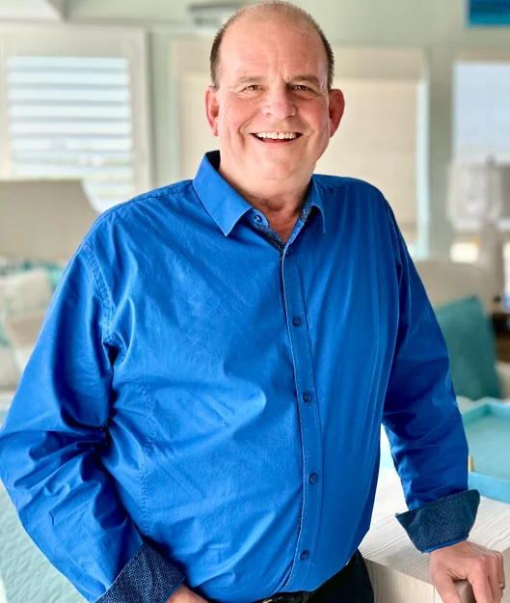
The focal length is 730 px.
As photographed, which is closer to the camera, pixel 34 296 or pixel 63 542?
pixel 63 542

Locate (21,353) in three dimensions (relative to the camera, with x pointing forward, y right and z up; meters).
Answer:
(2.49, -0.79, -0.18)

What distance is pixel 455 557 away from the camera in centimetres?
100

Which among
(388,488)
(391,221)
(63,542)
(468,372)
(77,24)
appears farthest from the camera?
(77,24)

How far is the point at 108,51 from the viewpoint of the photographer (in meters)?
3.70

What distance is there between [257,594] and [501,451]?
0.73 metres

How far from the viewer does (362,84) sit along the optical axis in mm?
4133

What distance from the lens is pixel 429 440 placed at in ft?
3.43

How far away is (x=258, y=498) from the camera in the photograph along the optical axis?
88 cm

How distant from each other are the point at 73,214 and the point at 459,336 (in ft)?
6.47

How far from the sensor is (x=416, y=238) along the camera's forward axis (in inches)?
170

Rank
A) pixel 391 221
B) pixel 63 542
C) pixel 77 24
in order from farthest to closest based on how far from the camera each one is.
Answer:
pixel 77 24 → pixel 391 221 → pixel 63 542

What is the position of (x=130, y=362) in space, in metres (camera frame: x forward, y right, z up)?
(0.86, -0.15, -0.07)

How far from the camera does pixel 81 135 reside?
3686 millimetres

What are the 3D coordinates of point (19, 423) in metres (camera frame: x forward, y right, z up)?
(0.86, -0.28, -0.14)

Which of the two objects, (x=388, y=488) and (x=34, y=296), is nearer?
(x=388, y=488)

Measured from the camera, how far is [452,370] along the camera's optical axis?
248cm

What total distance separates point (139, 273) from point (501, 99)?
12.8 feet

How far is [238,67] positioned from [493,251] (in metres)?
3.51

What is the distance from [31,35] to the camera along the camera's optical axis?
361 cm

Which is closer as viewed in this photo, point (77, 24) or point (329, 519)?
point (329, 519)

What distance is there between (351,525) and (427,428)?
0.62 feet

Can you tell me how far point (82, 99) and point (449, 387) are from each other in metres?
3.04
